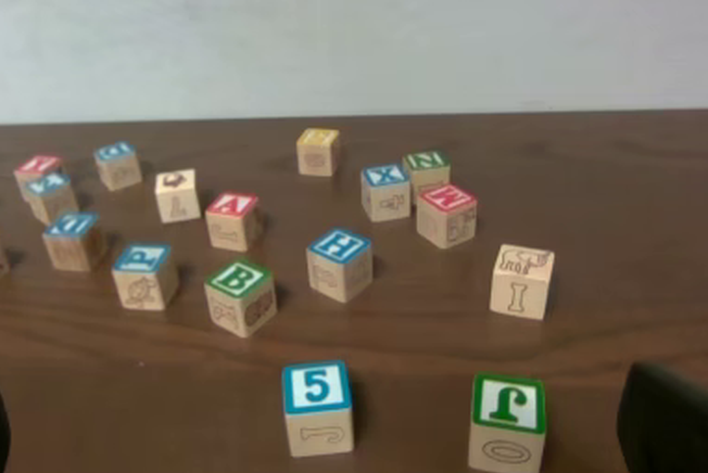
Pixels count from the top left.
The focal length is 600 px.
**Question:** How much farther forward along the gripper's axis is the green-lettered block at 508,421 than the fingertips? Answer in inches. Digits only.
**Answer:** 4.8

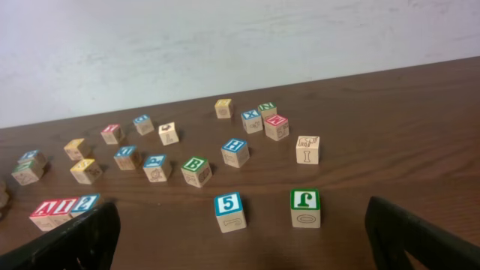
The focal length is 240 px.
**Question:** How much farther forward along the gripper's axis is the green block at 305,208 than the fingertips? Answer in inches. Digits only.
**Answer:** 5.0

